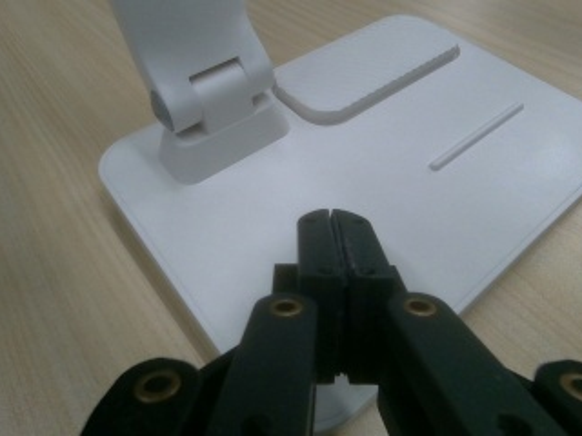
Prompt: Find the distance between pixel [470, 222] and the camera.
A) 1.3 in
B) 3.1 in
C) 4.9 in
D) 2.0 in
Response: C

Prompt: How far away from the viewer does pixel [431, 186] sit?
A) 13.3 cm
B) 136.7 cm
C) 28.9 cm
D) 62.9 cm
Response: A

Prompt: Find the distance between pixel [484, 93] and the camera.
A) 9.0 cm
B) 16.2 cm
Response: B

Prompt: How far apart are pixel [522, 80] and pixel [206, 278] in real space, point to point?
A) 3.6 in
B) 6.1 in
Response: B

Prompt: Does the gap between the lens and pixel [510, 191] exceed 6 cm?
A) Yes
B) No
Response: A

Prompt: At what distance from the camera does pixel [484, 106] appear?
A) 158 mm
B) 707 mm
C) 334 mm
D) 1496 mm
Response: A

